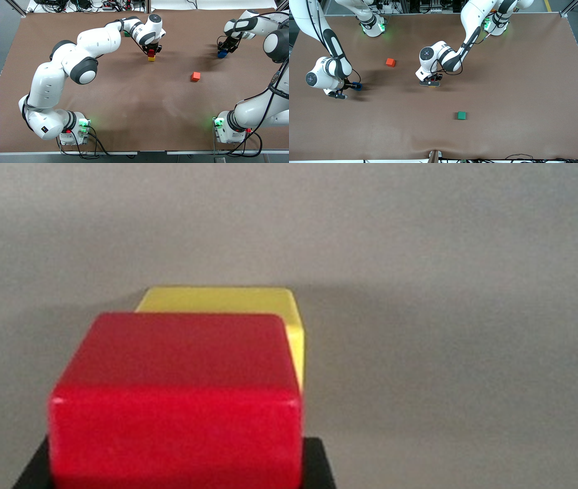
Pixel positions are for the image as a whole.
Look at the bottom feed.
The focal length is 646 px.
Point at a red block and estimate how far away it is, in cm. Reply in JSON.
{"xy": [173, 451], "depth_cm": 12.8}
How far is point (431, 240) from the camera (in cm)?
22.2
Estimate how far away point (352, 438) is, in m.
0.24
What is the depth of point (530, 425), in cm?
23.1
